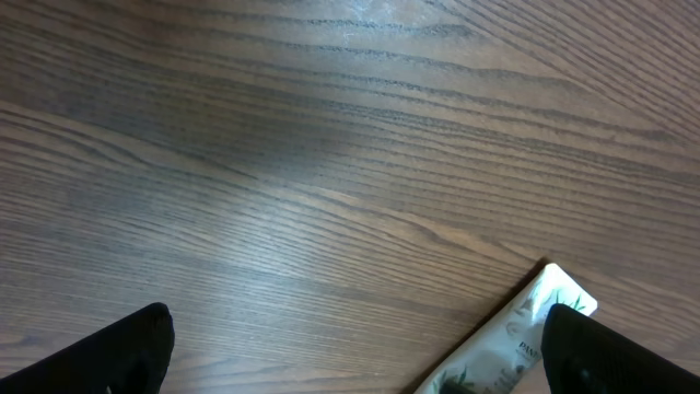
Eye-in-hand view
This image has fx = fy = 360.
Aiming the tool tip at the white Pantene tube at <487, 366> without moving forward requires 12.3 cm to the right and 20.3 cm down.
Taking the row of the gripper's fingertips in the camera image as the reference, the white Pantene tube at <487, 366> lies below it.
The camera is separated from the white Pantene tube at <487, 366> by 31.7 cm.
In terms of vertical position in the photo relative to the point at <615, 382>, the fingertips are further up.
